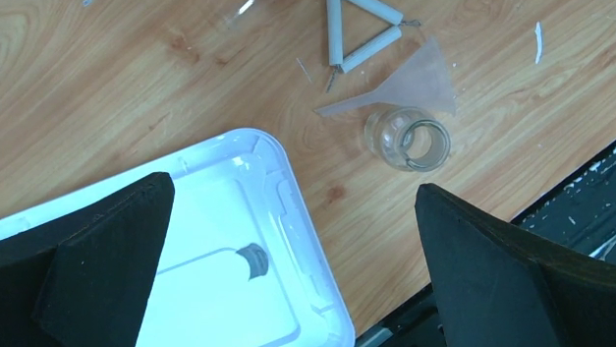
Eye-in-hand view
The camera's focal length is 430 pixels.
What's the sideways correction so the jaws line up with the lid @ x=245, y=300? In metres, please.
0.041 metres left

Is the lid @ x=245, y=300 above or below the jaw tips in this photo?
below

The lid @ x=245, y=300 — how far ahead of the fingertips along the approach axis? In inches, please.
1.5 inches

